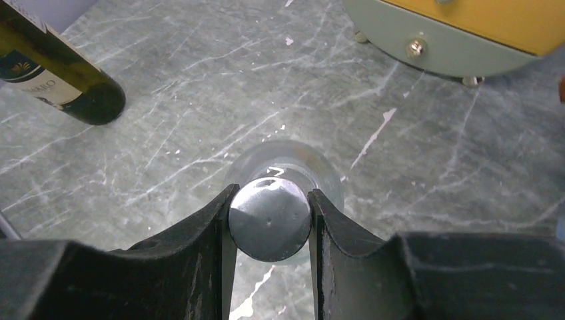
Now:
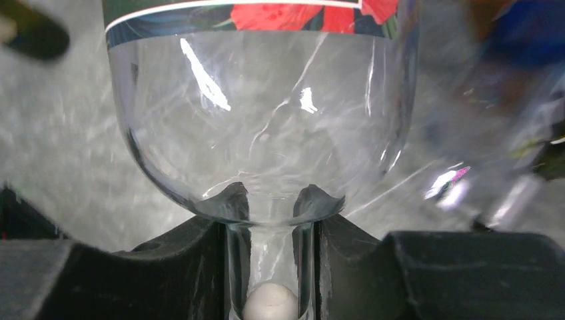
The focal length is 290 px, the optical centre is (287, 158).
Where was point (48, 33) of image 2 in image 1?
[106, 96]
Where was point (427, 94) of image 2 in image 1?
[501, 185]
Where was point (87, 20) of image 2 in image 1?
[143, 85]
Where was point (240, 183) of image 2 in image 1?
moved
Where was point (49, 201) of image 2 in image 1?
hidden
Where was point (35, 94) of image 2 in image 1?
[79, 153]
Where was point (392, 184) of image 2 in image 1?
hidden
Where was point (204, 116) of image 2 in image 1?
moved
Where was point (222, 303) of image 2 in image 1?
on the gripper
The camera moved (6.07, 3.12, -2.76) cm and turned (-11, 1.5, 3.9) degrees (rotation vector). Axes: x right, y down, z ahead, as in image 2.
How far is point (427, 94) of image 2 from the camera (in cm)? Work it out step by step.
Match in image 1: (501, 185)
Lens distortion: small
Corrected for the turn = (501, 185) rotated by (11, -1.5, -3.9) degrees = (490, 115)
Parallax in x = 490 − 427 = 63 px
Pixels from centre = 490 − 287 = 203 px
Depth = (focal length × move right − pixels from centre × move ahead) / parallax = (290 × 6.07 − 203 × (-2.76)) / 63 = (1760.3 − (-560.28)) / 63 = 2320.58 / 63 = 36.8 cm
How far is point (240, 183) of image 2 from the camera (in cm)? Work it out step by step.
Match in image 1: it moved, so can't triangulate
Depth ≈ 7.9 cm
